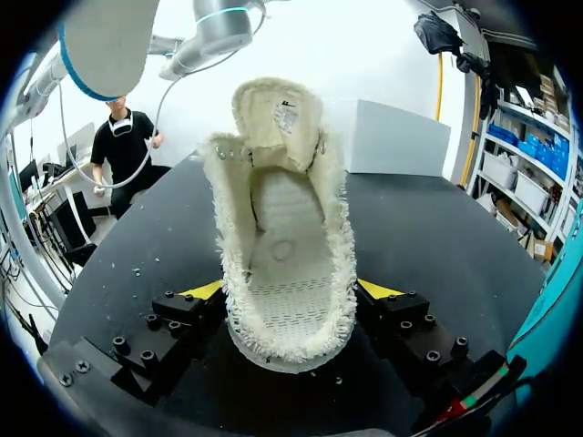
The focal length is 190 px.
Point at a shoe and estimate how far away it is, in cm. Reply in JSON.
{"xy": [287, 274], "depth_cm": 13.0}
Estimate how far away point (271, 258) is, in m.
0.142
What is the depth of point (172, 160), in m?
1.456
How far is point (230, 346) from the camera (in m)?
0.093
